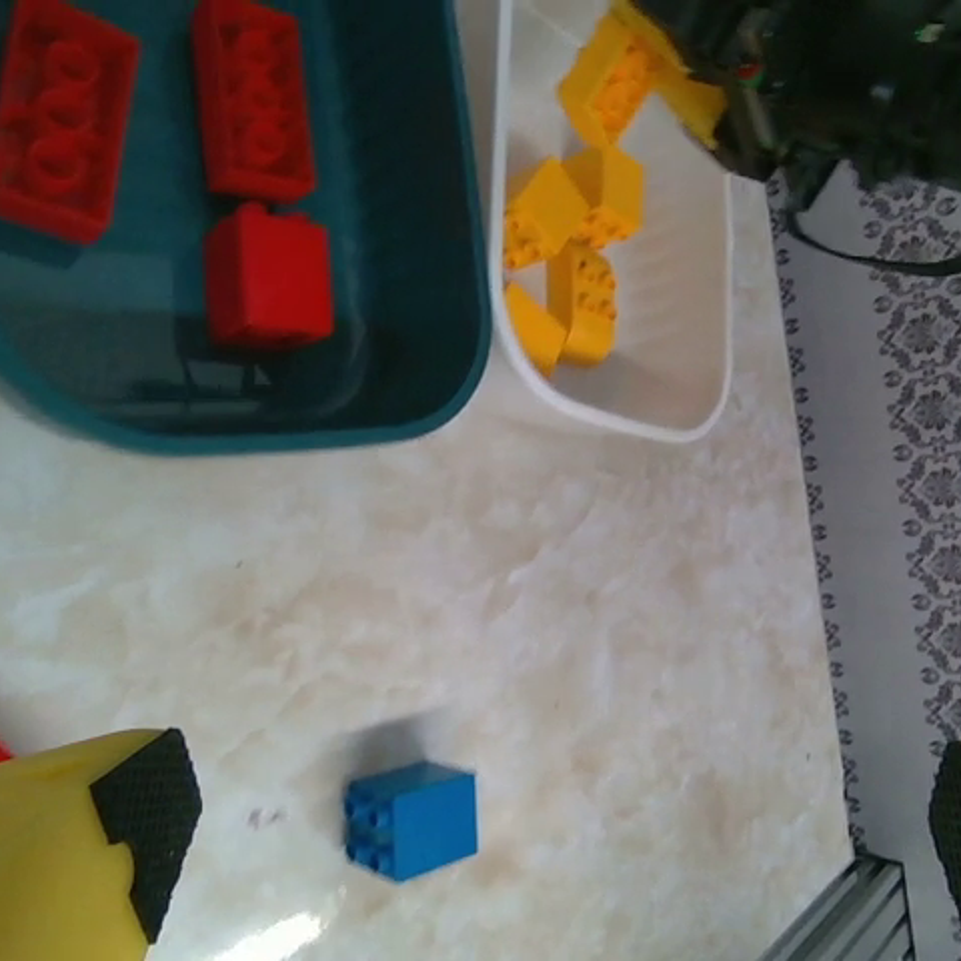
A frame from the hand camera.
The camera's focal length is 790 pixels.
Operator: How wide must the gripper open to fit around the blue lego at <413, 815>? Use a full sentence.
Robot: The breadth of the blue lego at <413, 815> is about 48 millimetres.
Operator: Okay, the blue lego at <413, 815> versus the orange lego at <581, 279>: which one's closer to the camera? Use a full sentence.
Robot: Out of the blue lego at <413, 815> and the orange lego at <581, 279>, closest to the camera is the blue lego.
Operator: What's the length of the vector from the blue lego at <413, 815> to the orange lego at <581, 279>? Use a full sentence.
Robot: From the blue lego at <413, 815> to the orange lego at <581, 279> it is 259 millimetres.
